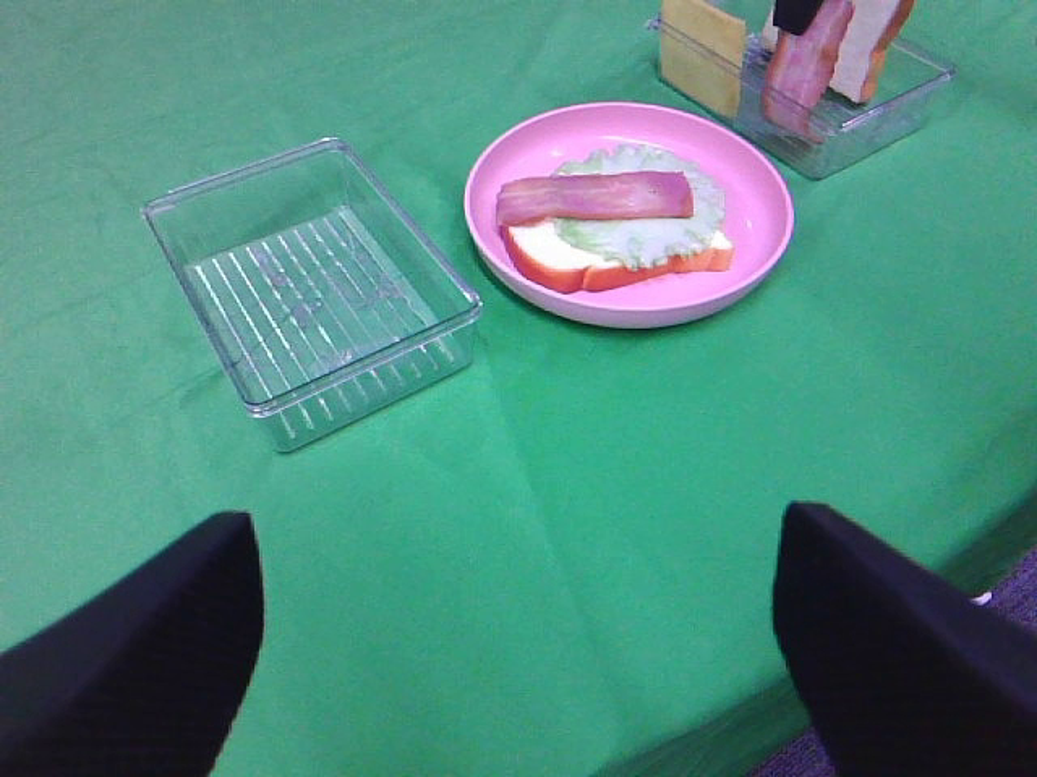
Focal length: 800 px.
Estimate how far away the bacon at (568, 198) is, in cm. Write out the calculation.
Physical span ≈ 12.6 cm
Edges: (497, 202), (691, 192)
Apparent span = √((691 − 497)² + (202 − 192)²) = 194 px
Distance = focal length × physical span ÷ apparent span = 800 × 12.6 ÷ 194 = 52.0 cm
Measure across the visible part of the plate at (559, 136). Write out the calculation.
Physical span ≈ 20.9 cm
Edges: (465, 215), (793, 215)
Apparent span = 793 − 465 = 328 px
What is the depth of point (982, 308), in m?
0.497
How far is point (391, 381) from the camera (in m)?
0.438
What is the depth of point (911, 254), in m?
0.529
